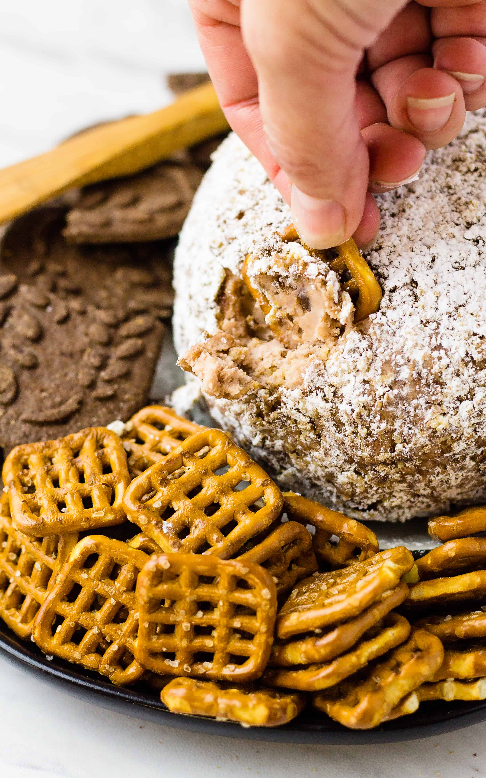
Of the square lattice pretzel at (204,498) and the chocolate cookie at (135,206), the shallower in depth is the square lattice pretzel.
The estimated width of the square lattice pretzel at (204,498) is 35 mm.
